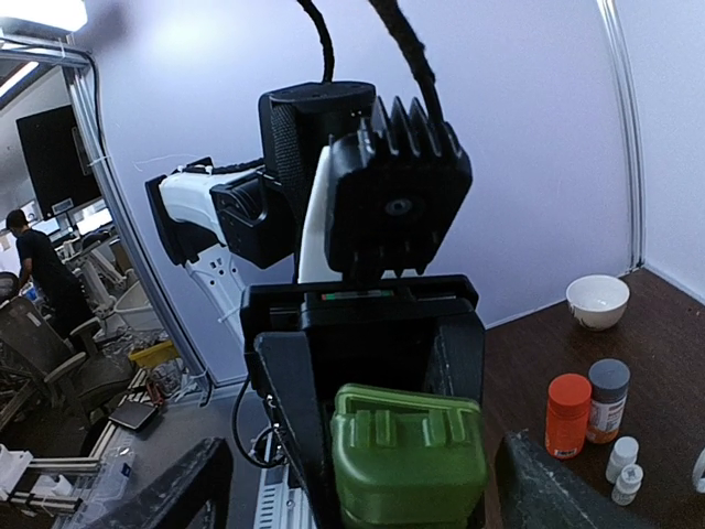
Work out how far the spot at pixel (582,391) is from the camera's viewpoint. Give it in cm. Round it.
35 cm
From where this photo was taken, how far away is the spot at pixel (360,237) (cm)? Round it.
11 cm
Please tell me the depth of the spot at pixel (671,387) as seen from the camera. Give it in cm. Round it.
39 cm
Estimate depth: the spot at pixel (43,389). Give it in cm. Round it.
136 cm
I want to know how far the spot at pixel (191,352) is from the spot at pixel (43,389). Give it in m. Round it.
1.50 m
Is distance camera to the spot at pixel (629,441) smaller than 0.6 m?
Yes
